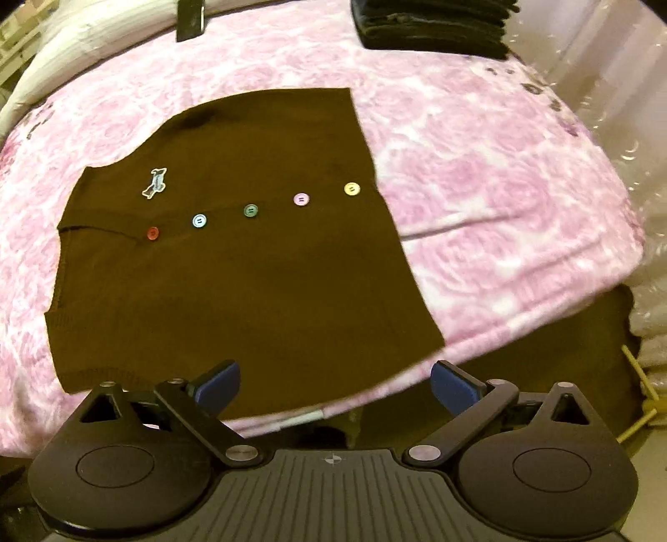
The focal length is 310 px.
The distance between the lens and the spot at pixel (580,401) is 6.5 cm.
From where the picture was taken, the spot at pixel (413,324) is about 33.2 cm away.
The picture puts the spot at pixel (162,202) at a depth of 37.6 cm.
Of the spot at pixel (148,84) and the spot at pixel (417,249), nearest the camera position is the spot at pixel (417,249).
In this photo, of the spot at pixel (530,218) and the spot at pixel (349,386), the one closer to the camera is the spot at pixel (349,386).
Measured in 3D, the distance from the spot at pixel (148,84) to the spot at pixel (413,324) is 69.2 cm.
